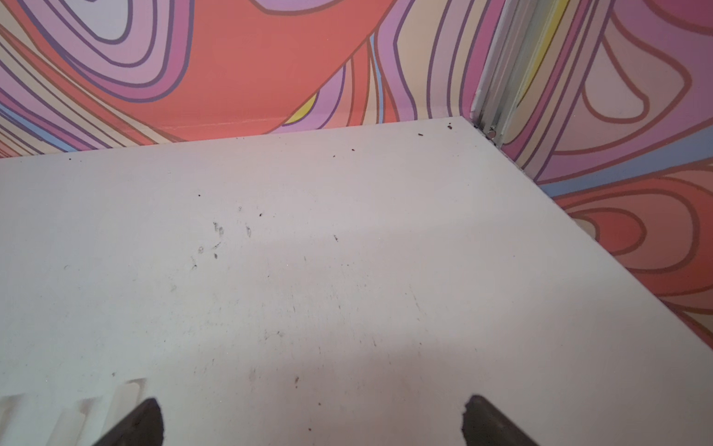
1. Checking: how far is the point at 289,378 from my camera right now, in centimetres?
About 17 cm.
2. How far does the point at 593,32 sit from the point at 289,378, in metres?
That's roughly 0.38 m.
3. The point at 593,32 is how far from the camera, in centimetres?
Somewhere near 32 cm.
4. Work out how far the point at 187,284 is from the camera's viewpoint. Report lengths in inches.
8 in.
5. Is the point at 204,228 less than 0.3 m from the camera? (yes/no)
Yes
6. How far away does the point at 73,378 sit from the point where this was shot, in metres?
I'd say 0.16 m.
